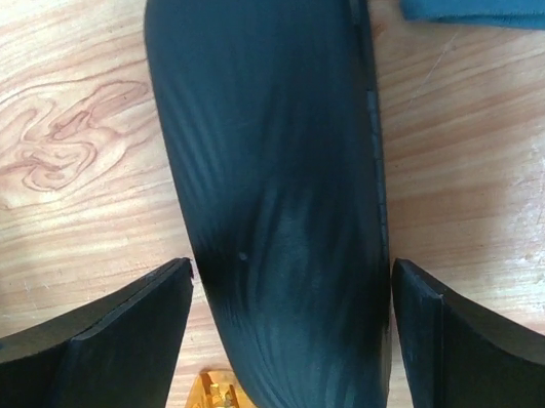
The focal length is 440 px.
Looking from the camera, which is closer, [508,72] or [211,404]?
[508,72]

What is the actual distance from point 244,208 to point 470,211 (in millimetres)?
72

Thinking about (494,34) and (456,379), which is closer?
(456,379)

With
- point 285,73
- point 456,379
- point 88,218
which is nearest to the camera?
point 456,379

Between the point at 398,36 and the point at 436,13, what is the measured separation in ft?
0.04

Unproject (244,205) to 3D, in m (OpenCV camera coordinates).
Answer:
(-0.007, 0.000, 0.126)

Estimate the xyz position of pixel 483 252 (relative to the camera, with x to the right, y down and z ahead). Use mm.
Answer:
(70, 16, 139)

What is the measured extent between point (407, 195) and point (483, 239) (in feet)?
0.09

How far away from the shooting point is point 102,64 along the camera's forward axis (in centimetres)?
16.6

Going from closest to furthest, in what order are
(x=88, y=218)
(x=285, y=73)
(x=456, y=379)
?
(x=456, y=379)
(x=285, y=73)
(x=88, y=218)

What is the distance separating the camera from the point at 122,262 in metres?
0.20

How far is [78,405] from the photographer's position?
8.1 centimetres

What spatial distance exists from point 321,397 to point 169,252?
0.09 metres

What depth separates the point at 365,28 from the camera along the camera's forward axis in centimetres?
12.1

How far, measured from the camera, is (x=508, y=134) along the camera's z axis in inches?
4.90

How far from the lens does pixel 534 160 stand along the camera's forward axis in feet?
0.41

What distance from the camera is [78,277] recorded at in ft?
0.70

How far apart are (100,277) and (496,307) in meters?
0.17

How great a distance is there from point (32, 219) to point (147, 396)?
0.13 meters

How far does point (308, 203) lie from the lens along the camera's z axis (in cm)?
12.3

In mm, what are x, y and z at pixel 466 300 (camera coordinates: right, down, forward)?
(46, 23, 101)

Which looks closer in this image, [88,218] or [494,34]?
[494,34]

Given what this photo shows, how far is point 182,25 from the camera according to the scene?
11.7 centimetres
